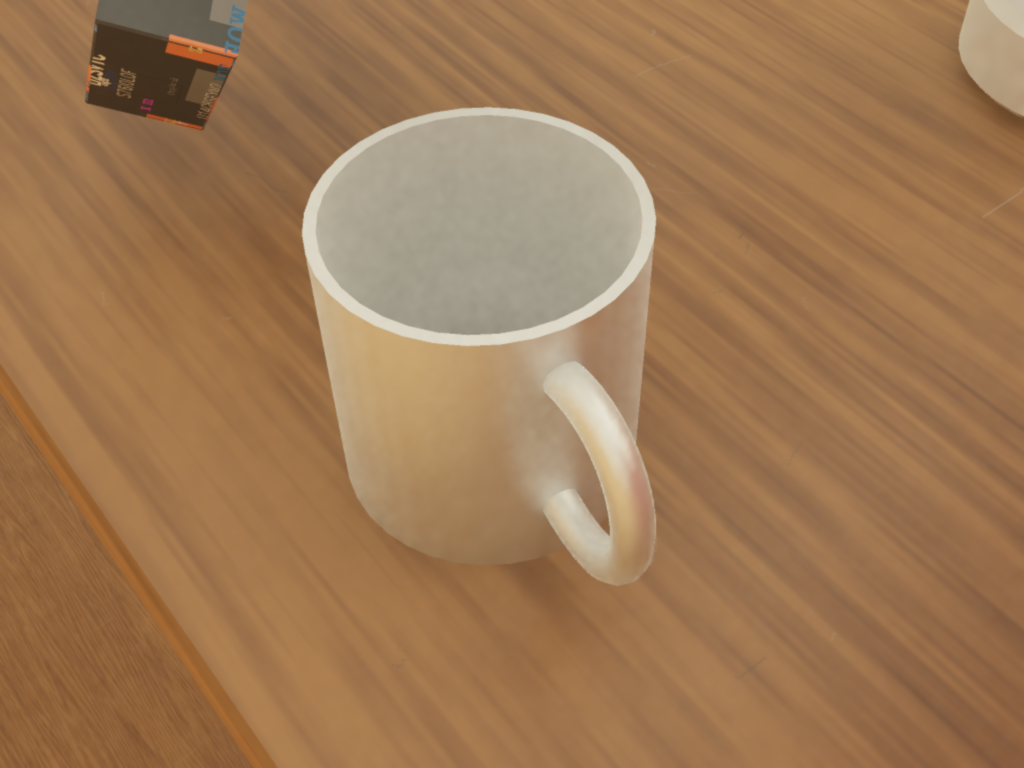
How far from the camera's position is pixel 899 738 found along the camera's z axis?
0.968ft

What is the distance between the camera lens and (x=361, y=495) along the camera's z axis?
13.26 inches

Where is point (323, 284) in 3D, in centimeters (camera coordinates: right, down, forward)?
(-4.1, -2.2, 27.7)

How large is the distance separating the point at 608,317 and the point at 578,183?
58 millimetres

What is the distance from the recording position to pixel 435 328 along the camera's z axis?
36.9 cm

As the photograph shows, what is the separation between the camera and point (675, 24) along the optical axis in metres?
0.486

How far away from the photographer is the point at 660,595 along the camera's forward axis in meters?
0.321

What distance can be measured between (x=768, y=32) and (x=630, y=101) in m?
0.069

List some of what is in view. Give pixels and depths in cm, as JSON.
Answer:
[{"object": "mug", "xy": [490, 403], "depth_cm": 27.9}]

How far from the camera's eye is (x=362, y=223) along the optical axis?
32.1 centimetres

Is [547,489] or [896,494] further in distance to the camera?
[896,494]

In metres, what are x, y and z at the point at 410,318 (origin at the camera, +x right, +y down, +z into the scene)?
(-0.029, -0.019, 0.360)

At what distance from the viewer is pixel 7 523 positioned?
1177 millimetres

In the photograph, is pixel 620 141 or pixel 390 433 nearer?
pixel 390 433

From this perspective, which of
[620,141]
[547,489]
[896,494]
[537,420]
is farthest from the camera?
[620,141]

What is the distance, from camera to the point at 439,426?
0.286m

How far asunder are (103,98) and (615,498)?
239mm
